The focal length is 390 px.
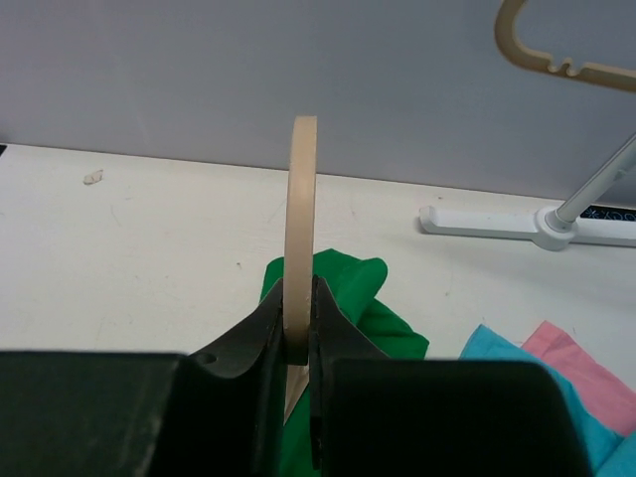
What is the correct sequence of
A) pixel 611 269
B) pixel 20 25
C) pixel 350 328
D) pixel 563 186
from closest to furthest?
pixel 350 328, pixel 20 25, pixel 611 269, pixel 563 186

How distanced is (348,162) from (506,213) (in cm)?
24.1

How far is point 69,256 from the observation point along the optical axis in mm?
490

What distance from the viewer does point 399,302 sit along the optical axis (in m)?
0.477

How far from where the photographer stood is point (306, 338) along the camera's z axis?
0.103 meters

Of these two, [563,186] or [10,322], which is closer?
[10,322]

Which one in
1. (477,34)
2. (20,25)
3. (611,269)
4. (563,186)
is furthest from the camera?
(563,186)

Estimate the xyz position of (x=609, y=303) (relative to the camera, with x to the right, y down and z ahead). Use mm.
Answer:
(370, 75, 488)

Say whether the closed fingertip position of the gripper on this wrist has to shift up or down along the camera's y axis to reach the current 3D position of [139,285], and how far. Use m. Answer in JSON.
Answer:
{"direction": "down", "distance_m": 0.034}

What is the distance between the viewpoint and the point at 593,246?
535 millimetres

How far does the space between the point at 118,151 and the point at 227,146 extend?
0.569ft

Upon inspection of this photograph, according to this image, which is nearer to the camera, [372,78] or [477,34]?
[477,34]

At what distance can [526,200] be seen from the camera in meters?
0.577

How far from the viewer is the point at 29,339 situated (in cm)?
43.2

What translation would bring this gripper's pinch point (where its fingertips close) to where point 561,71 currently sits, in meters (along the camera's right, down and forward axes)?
(0.213, -0.164, 0.177)

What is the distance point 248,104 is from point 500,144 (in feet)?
1.096

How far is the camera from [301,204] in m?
0.095

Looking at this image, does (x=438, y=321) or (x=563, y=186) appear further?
(x=563, y=186)

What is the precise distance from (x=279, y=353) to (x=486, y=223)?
1.627 feet

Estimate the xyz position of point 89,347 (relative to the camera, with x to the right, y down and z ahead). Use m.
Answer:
(-0.255, 0.115, 0.430)

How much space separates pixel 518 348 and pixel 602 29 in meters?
0.344

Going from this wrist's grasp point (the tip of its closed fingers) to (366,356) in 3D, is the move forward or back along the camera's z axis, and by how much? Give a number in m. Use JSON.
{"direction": "back", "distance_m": 0.072}

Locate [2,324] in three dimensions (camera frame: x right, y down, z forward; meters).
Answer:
(-0.361, 0.092, 0.439)

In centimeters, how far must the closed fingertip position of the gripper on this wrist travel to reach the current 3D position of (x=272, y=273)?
33.8

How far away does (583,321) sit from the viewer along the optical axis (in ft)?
1.553

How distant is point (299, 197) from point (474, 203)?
52.9 centimetres

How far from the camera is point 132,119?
1.755 feet
